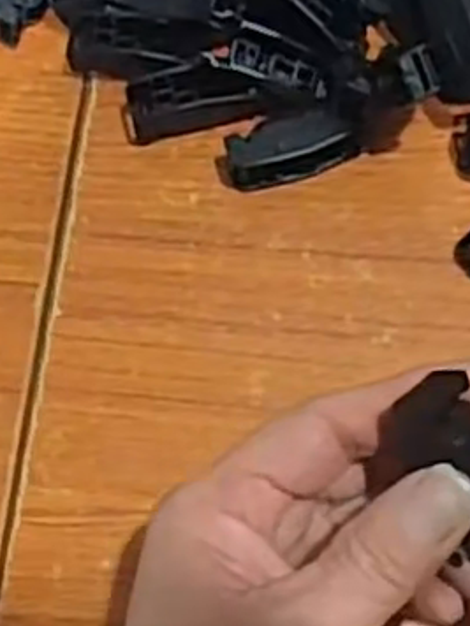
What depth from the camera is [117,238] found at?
14.84 inches

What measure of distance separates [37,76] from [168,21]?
0.177 ft

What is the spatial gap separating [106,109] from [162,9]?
0.128 feet

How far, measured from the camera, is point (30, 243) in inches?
14.89

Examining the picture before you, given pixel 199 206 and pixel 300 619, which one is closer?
pixel 300 619

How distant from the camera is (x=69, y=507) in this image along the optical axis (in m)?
0.339

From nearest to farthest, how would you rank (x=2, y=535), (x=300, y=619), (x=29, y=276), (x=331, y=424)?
(x=300, y=619)
(x=331, y=424)
(x=2, y=535)
(x=29, y=276)

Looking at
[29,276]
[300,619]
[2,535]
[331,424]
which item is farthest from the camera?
[29,276]

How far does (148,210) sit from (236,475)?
0.453 ft

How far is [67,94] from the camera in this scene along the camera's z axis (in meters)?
0.400

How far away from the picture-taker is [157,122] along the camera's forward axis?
383 mm

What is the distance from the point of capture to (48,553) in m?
0.334

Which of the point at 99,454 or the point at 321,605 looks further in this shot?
the point at 99,454

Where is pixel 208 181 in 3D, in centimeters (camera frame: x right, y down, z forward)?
(-0.9, -4.5, 38.4)

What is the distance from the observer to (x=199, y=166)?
38.6cm

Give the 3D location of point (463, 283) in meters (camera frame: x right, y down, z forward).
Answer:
(0.077, -0.009, 0.364)

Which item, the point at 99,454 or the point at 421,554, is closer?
the point at 421,554

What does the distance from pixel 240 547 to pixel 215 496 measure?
0.57 inches

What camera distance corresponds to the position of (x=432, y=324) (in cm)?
35.8

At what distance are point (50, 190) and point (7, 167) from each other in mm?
18

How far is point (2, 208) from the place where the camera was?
1.261 ft

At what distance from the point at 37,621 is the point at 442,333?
0.161 meters

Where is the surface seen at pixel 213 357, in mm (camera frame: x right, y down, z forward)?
(-7, 15, 357)
